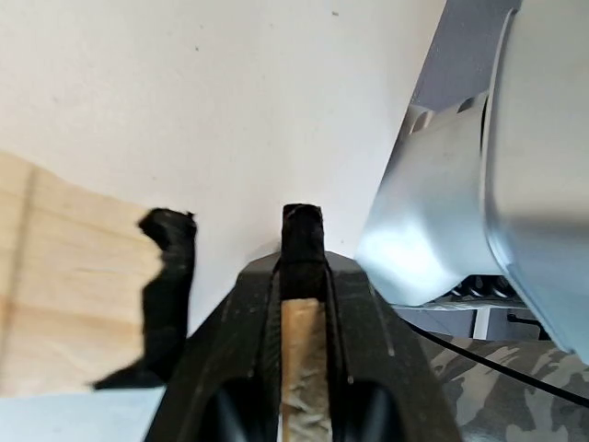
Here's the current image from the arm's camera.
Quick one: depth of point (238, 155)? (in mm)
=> Looks like 101 mm.
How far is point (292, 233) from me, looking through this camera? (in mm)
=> About 82 mm.
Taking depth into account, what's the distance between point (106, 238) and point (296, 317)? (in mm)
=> Estimated: 55 mm.
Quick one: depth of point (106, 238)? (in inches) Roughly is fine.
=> It's roughly 3 in from the lens.
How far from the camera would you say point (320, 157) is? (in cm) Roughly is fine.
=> Around 12 cm.
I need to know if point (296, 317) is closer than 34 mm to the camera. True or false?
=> false
